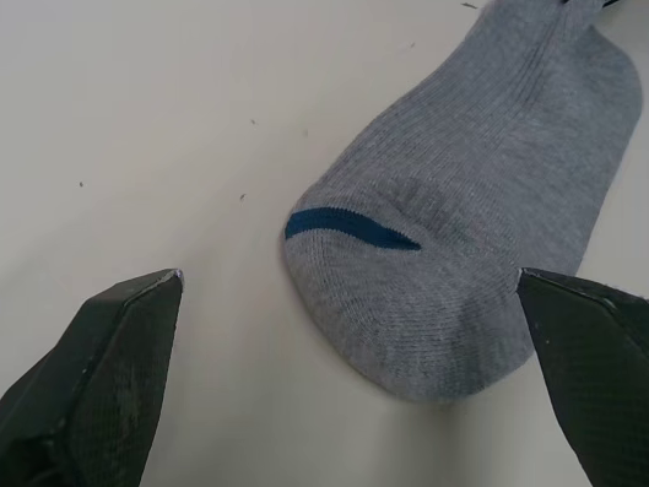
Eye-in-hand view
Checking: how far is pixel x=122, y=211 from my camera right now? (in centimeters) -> 13.0 cm
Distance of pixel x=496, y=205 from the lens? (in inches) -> 5.0 in
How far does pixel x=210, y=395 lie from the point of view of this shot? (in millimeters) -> 110 mm
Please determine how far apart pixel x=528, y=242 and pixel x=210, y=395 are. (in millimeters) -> 87 mm
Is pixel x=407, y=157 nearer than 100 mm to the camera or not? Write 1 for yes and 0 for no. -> 0
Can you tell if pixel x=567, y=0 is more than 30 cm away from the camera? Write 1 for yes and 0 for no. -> 0
